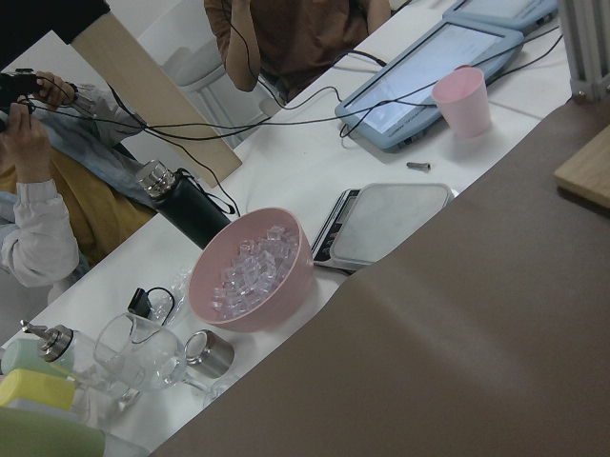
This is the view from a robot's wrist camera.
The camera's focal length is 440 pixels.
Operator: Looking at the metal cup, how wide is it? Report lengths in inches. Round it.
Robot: Approximately 3 in
